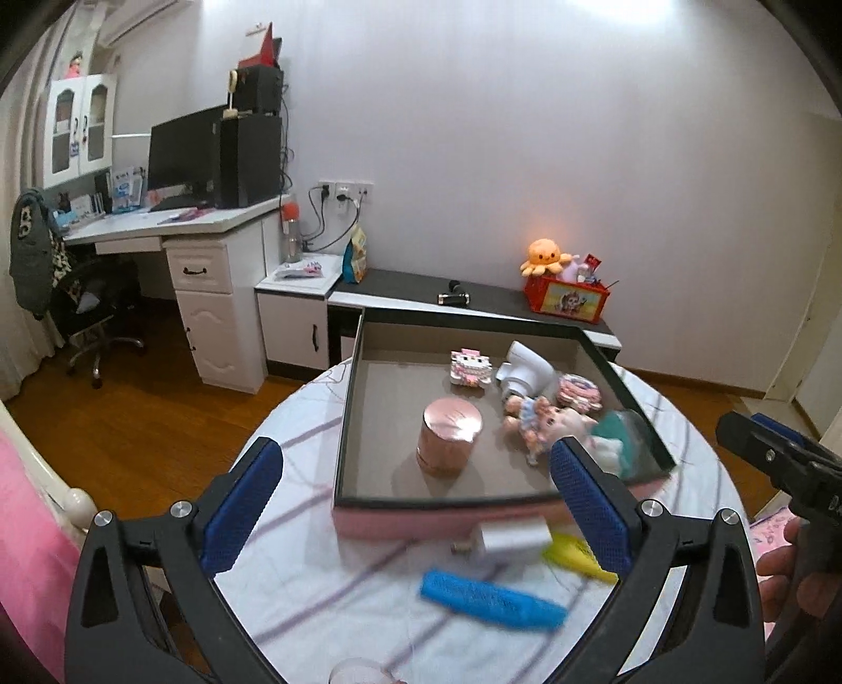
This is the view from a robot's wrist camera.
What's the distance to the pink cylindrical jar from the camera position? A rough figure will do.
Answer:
22 centimeters.
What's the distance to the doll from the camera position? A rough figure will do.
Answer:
26 centimeters.
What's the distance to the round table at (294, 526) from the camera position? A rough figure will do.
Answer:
19 centimeters.
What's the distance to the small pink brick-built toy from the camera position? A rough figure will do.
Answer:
33 centimeters.
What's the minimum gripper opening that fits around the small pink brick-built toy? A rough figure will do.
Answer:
5 centimeters.
